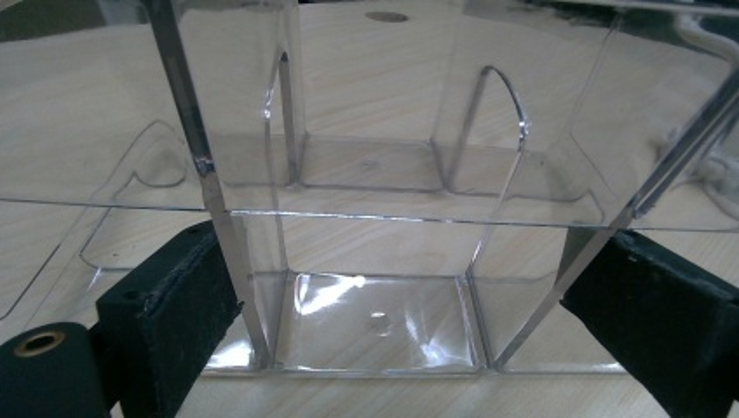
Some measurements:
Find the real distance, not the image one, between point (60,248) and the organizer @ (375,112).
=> about 194 millimeters
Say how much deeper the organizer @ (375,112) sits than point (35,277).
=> about 120 millimeters
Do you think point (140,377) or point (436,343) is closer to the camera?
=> point (140,377)
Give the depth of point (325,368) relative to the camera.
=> about 133 millimeters
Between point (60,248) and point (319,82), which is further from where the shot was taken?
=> point (319,82)
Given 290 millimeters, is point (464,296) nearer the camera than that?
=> yes
